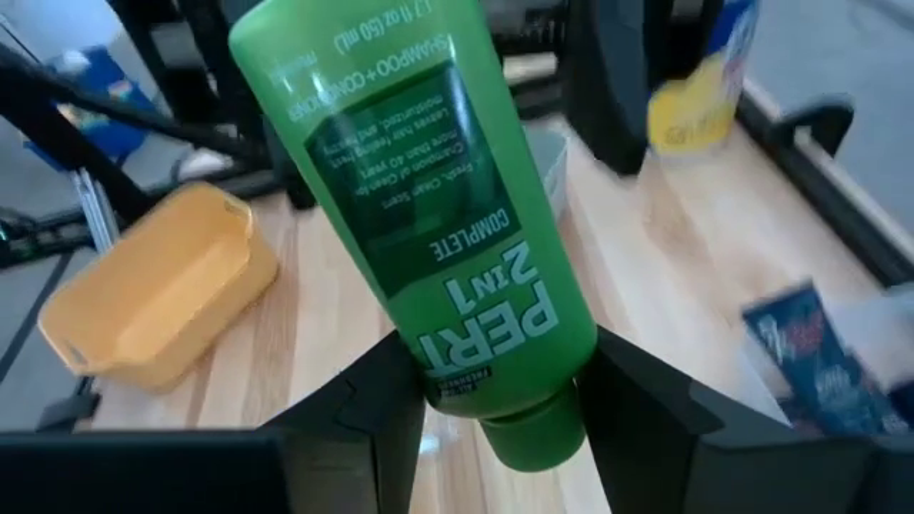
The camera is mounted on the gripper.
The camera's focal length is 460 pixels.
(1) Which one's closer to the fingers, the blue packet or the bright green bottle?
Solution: bright green bottle
